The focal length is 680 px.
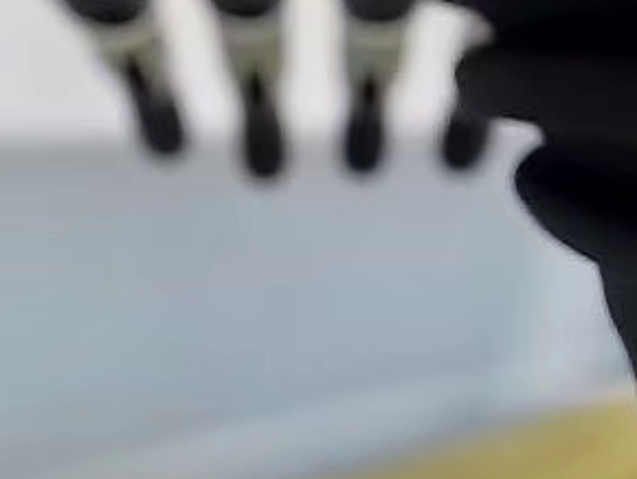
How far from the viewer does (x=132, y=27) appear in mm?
134

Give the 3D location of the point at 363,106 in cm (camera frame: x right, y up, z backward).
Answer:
(1.3, 3.8, -20.1)

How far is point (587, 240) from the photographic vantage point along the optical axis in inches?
3.09

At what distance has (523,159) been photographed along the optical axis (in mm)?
89

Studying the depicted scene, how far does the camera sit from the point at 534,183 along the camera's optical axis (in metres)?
0.09

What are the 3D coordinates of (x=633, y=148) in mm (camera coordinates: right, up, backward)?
(34, 10, -73)

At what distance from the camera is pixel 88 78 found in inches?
13.08

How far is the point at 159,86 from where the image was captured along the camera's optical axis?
16.0 cm

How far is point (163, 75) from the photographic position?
15.7 centimetres

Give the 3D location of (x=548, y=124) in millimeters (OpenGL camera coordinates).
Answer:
(24, 12, -71)

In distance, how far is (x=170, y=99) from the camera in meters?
0.18

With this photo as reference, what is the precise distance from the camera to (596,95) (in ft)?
0.21
